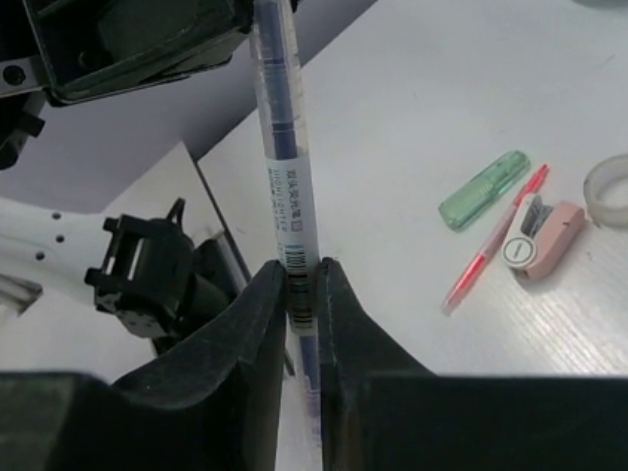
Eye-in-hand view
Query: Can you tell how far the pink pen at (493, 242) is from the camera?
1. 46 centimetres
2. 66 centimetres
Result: 1. 46 centimetres
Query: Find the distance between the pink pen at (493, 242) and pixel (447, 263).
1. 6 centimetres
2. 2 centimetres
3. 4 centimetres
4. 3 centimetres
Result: 3. 4 centimetres
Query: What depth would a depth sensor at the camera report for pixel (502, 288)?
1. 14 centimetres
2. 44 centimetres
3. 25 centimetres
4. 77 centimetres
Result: 2. 44 centimetres
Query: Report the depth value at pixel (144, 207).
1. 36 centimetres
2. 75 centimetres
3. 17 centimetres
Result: 2. 75 centimetres
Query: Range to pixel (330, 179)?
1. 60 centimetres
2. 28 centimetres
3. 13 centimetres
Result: 1. 60 centimetres
